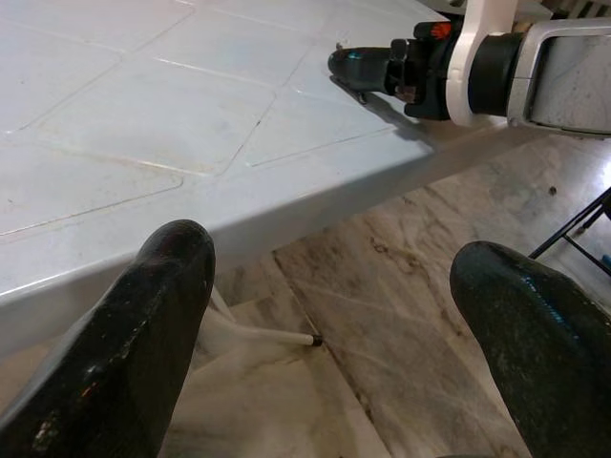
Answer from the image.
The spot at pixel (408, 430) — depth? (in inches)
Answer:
Roughly 33.7 in.
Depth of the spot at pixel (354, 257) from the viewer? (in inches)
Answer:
It's about 43.8 in away.
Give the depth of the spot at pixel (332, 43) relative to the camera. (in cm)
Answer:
Roughly 36.3 cm.
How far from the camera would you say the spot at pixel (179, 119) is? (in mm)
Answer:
It's about 243 mm away.
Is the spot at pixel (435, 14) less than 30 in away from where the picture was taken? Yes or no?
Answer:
yes
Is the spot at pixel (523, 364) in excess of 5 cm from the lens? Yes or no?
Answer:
yes
